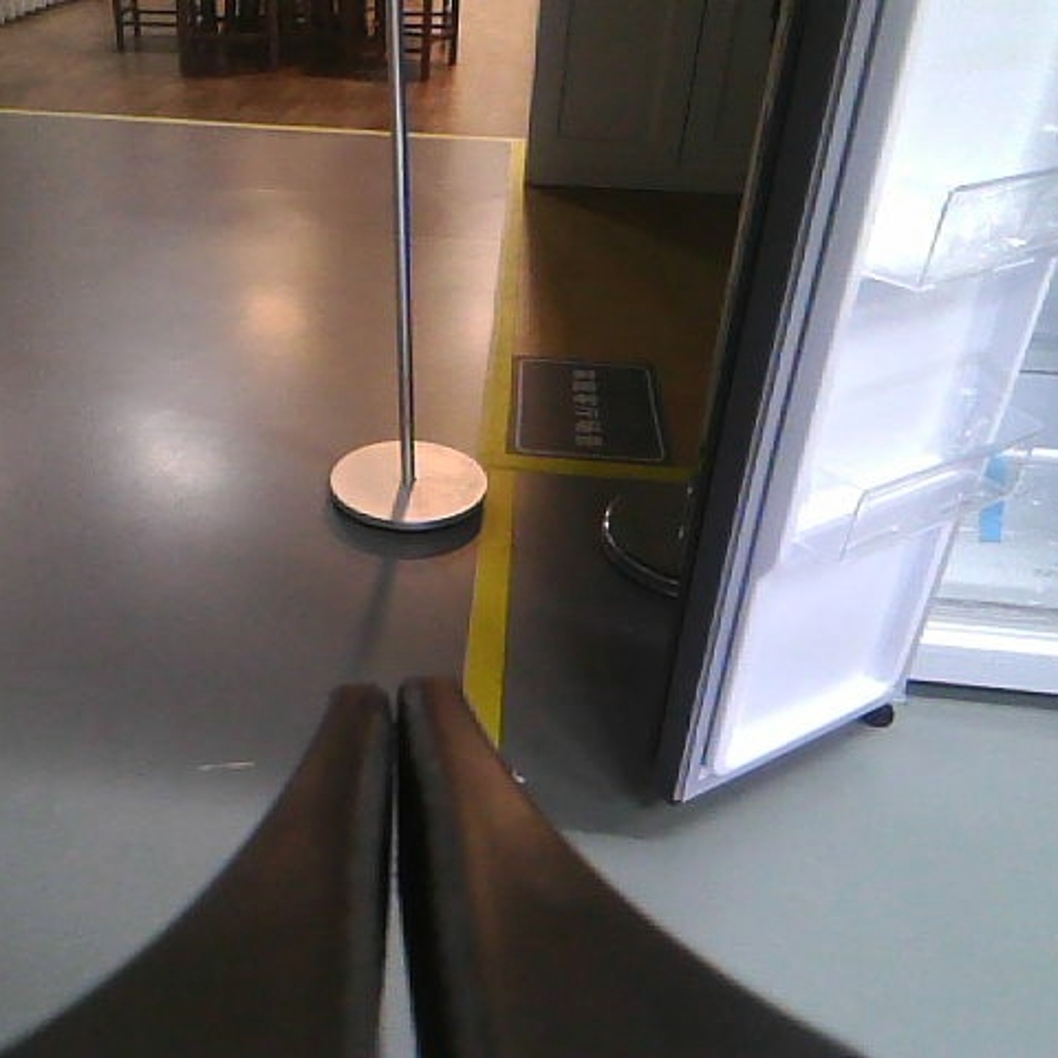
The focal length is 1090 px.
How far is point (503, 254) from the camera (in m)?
2.959
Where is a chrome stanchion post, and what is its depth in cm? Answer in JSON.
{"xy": [404, 483], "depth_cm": 185.1}
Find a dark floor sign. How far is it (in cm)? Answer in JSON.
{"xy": [576, 408], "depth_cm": 216.8}
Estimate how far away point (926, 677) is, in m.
1.455
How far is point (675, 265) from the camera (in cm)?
288.1
